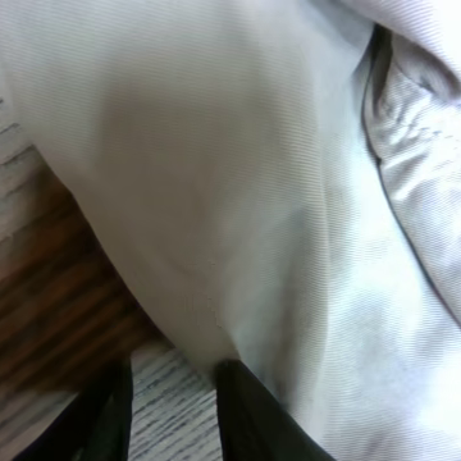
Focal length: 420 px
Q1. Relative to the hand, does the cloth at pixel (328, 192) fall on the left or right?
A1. right

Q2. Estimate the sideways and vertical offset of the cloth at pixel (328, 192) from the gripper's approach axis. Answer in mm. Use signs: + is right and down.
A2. [32, -43]

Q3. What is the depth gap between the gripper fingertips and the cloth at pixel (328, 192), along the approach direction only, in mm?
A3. 8

